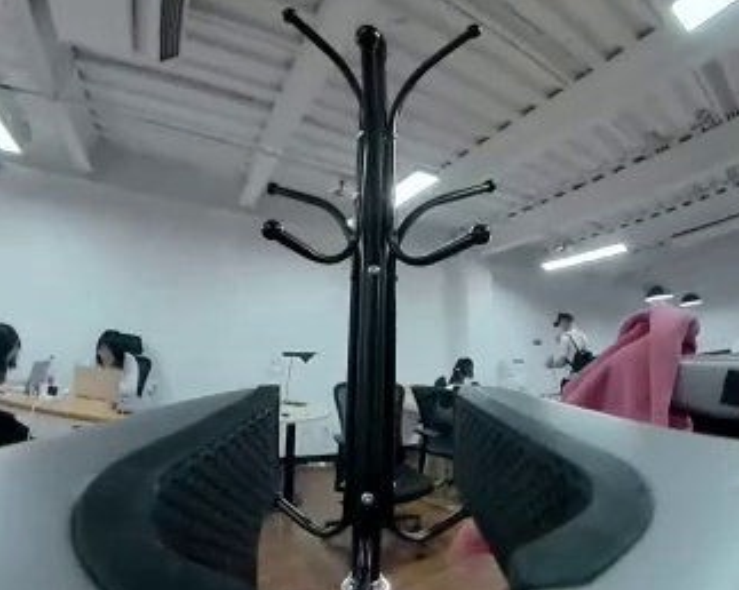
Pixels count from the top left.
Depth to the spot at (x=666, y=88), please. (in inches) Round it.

About 69 inches.

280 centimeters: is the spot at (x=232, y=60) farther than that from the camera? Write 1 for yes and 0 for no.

0

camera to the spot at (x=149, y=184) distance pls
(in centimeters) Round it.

It's roughly 299 centimeters from the lens.

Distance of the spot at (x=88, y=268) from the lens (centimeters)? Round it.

I'd say 271 centimeters.

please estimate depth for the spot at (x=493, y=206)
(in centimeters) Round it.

About 406 centimeters.

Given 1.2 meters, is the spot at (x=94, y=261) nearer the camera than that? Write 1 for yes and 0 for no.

0

